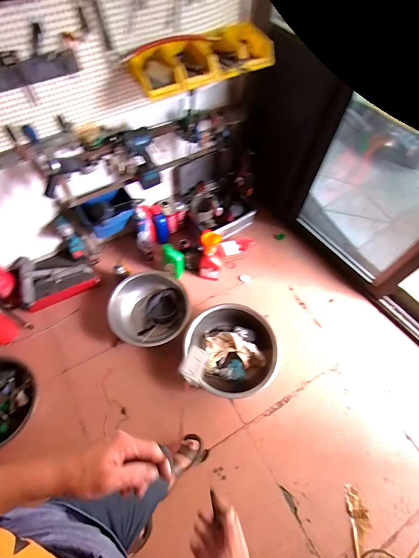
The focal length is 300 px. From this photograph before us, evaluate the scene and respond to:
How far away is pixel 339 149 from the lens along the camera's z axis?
5.692ft

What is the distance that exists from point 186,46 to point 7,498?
1.25 metres

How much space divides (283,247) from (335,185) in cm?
52.0

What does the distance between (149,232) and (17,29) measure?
0.88 metres

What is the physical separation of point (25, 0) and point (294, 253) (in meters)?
1.42

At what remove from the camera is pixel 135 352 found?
136.0 cm

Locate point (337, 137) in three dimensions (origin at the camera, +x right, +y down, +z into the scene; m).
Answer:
(0.731, -0.809, 1.687)

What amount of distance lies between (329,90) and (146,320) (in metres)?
1.26

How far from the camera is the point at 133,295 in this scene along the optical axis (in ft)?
4.71

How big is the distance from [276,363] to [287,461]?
1.295 feet

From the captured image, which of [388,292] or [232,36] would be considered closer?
[232,36]

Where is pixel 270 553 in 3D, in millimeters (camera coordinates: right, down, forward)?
(218, 976, 1049)

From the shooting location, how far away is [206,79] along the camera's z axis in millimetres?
965

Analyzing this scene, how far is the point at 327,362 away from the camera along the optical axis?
139.5 cm

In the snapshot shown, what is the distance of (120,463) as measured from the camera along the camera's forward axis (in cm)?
37.5

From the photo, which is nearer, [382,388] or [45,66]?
[45,66]

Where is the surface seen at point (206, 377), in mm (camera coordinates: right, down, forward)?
(-12, 438, 1312)

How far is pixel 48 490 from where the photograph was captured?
34.1 centimetres

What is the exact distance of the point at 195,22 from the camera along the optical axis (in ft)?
3.17

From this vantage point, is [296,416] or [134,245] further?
[134,245]

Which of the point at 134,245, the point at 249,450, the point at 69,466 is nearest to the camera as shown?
the point at 69,466

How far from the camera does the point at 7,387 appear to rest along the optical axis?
1.23 meters

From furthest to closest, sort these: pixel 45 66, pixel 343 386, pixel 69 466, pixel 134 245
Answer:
pixel 134 245, pixel 343 386, pixel 45 66, pixel 69 466
